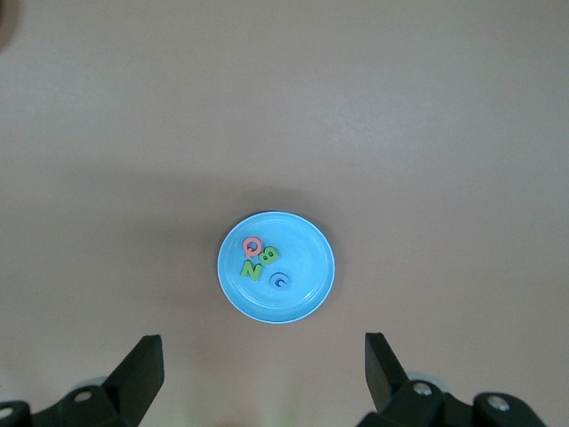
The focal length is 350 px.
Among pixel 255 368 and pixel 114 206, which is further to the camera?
pixel 255 368

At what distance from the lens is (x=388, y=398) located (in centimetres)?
11.5

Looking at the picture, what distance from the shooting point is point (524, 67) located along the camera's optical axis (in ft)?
1.74

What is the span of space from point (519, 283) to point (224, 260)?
513mm

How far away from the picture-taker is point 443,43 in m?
0.53

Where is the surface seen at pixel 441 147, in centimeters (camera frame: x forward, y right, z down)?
(55.7, 25.1, -11.0)

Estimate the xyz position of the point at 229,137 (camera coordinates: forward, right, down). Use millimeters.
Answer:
(566, -94, -127)

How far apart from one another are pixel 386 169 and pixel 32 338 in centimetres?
72.5

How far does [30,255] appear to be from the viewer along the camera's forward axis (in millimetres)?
619

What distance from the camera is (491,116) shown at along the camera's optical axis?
54.5 cm

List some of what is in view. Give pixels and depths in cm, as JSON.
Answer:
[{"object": "blue plate", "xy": [302, 253], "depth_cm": 59.1}]

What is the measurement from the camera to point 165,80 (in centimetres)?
55.3

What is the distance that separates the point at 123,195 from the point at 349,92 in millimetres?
417

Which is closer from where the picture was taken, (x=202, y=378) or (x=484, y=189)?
(x=484, y=189)

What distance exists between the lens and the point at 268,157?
1.871 ft

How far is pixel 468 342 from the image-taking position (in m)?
0.62

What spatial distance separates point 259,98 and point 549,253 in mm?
556
